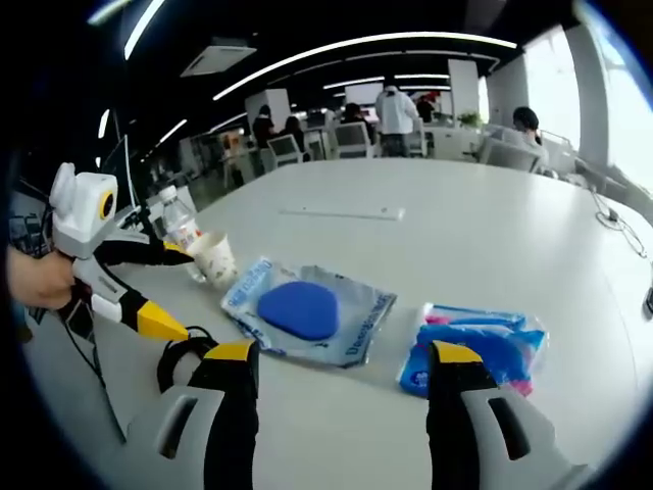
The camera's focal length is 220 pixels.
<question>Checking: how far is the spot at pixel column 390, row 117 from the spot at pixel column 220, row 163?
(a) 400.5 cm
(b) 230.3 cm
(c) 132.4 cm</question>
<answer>a</answer>
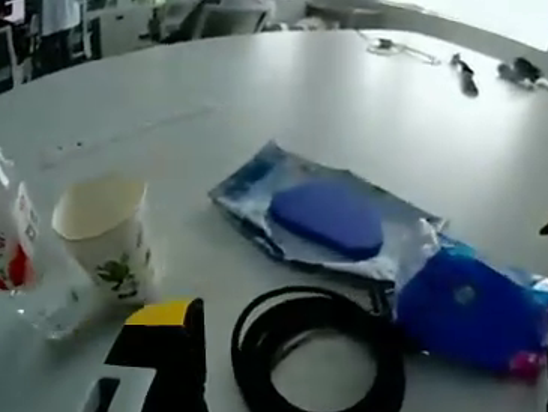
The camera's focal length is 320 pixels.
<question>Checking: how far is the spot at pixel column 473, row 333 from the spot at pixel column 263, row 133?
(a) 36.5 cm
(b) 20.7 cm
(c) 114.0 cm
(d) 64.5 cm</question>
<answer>a</answer>
